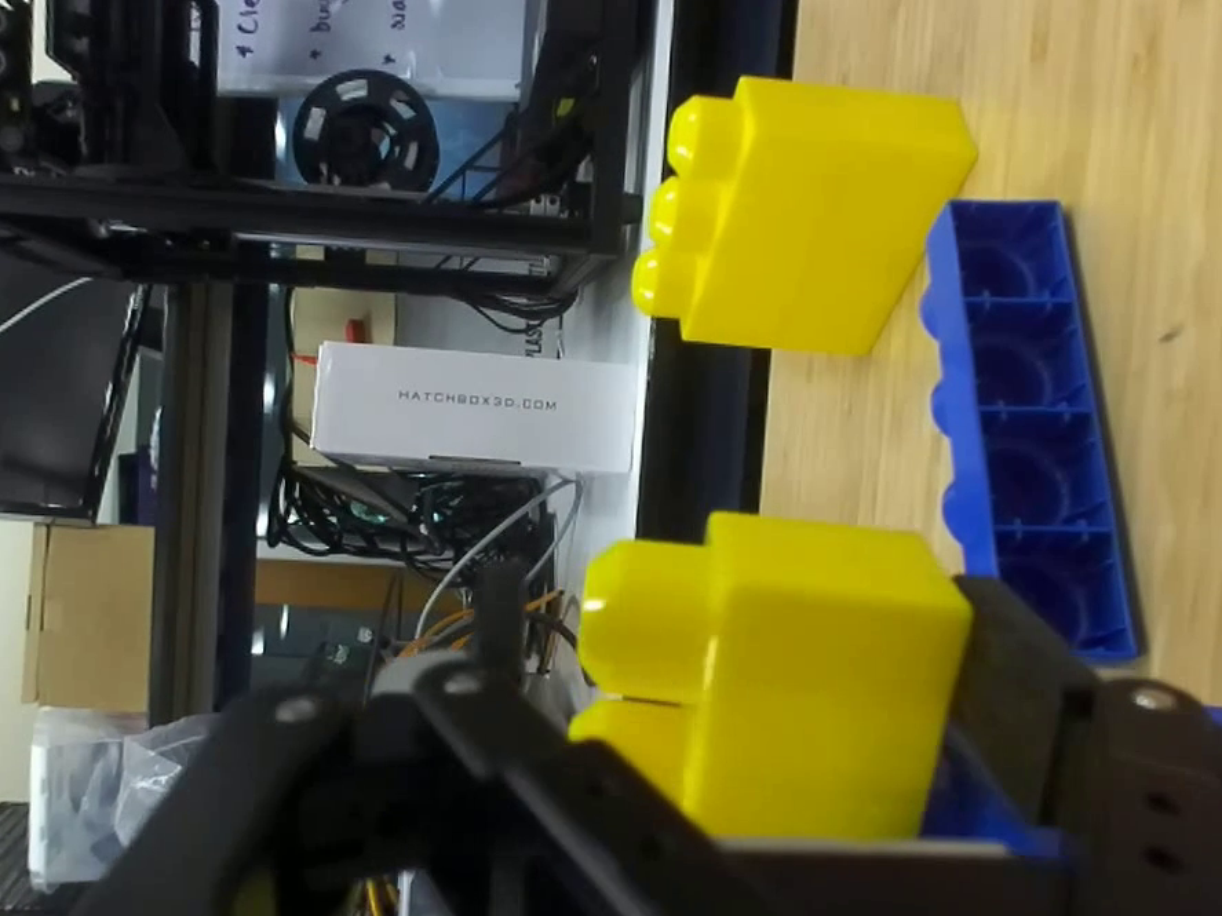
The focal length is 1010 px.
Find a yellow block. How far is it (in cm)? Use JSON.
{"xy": [821, 170], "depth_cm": 34.3}
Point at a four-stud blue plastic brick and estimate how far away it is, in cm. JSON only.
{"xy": [1031, 503], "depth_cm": 26.7}
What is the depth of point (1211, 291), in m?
0.233
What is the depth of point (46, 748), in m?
1.267
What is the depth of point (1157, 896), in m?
0.081
